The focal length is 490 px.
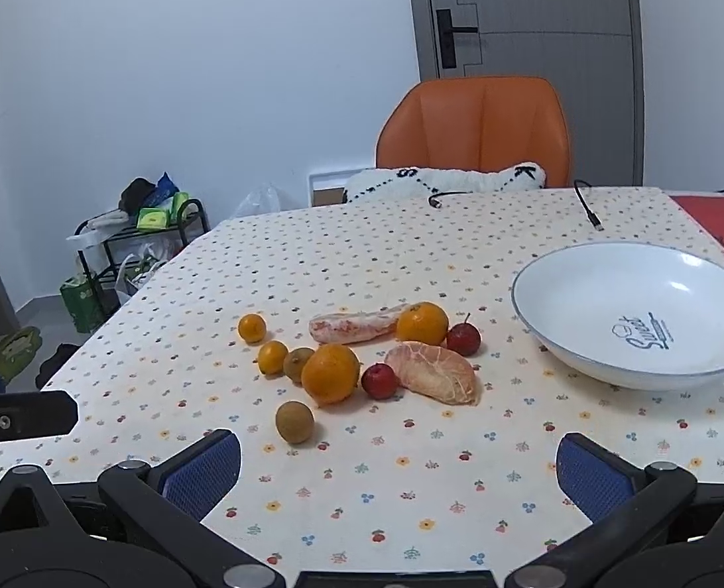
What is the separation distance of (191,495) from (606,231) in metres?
0.568

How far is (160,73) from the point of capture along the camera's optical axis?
1884 mm

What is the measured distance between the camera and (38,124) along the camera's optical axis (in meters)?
2.034

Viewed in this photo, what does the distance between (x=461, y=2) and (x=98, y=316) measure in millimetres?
2164

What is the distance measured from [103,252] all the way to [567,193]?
213.8cm

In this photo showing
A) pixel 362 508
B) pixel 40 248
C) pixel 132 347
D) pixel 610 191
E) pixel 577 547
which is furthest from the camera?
pixel 40 248

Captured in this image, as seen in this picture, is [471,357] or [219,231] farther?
[219,231]

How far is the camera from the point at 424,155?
1186mm

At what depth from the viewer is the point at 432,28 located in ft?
5.493

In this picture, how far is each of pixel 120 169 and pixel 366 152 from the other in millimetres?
1172

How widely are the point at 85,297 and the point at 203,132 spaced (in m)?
1.001

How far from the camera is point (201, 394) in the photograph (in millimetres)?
375

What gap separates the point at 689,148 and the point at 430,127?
91.9 centimetres

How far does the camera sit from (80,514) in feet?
0.249

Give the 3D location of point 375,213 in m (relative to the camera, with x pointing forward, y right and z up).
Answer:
(0.717, 0.019, 0.117)

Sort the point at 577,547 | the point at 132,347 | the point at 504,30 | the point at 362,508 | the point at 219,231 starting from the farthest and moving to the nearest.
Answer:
the point at 504,30, the point at 219,231, the point at 132,347, the point at 362,508, the point at 577,547

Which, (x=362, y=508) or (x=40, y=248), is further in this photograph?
(x=40, y=248)

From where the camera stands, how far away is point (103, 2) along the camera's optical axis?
173.9 centimetres

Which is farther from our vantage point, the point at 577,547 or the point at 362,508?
the point at 362,508

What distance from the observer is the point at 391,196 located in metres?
1.104

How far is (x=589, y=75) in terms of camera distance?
5.436ft

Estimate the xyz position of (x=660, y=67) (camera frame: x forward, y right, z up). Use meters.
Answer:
(1.425, 1.064, 0.844)

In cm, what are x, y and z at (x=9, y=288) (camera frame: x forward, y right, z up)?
(243.6, -213.2, 6.2)
